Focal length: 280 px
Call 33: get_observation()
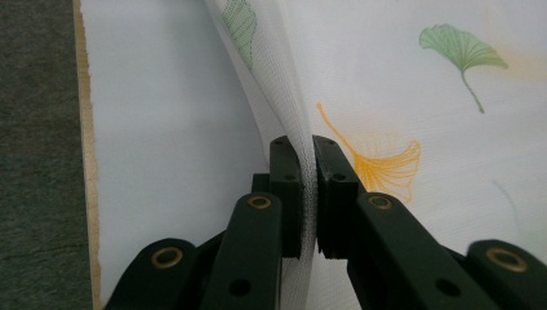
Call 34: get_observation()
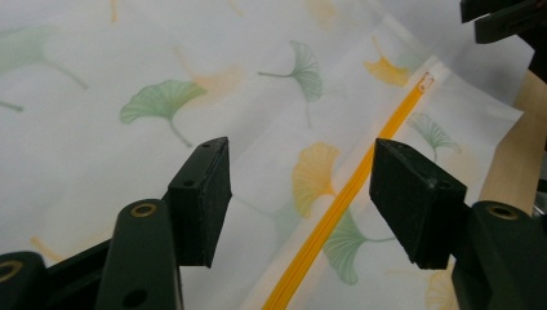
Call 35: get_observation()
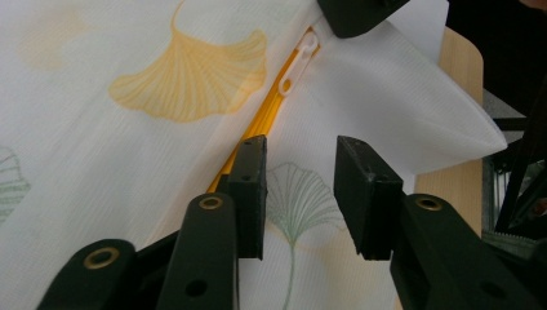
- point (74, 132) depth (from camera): 0.100 m
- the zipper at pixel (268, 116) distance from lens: 0.148 m
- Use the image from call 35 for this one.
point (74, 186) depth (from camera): 0.100 m
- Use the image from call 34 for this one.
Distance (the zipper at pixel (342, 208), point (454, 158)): 0.127 m
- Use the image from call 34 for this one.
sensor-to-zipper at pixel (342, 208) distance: 0.192 m
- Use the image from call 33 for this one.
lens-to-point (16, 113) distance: 0.671 m
